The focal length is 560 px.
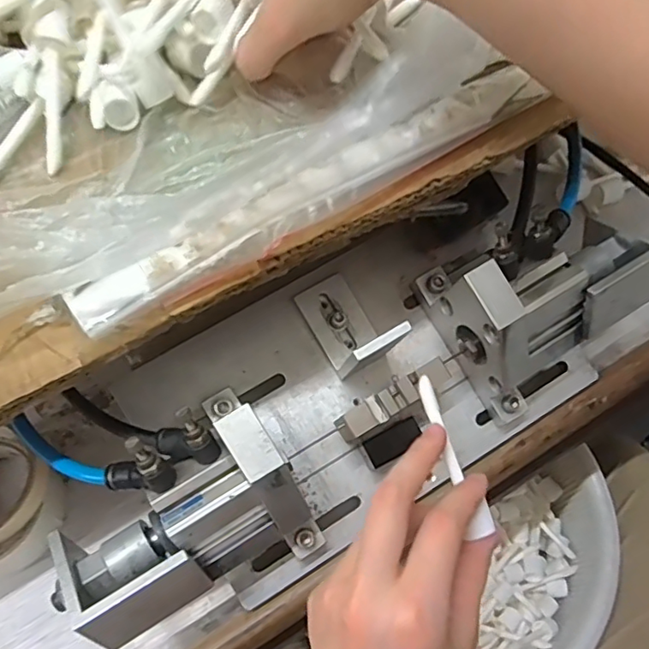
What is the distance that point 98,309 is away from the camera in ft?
0.835

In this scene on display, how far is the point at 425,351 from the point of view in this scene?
0.369 metres

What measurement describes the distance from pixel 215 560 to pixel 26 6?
0.963ft

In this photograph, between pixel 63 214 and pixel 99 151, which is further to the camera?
pixel 99 151

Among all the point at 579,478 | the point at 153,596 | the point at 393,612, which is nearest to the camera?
the point at 393,612

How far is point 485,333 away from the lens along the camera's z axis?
32.1 cm

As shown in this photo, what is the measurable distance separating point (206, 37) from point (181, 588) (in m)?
0.288

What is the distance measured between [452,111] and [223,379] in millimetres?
192

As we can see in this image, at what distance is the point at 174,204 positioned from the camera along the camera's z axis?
0.262 meters

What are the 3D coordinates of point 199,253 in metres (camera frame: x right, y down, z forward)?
(-0.056, -0.029, 0.263)

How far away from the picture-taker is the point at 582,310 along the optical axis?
0.336 m

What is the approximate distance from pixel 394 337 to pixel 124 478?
0.512ft

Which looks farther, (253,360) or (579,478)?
(579,478)

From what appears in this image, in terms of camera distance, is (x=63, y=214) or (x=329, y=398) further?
(x=329, y=398)

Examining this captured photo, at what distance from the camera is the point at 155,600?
0.833ft

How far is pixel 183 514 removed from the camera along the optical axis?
0.864 feet

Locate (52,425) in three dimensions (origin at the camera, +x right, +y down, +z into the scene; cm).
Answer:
(-19.6, 7.5, 40.0)

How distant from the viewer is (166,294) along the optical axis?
0.258 m

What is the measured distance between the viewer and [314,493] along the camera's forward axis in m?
0.334

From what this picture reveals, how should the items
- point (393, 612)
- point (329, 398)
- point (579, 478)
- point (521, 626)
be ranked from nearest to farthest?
point (393, 612), point (329, 398), point (521, 626), point (579, 478)

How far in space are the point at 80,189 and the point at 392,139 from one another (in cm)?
15.6

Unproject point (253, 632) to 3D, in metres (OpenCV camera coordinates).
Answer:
(-0.043, 0.187, 0.312)

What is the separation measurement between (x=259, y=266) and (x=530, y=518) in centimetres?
43.4
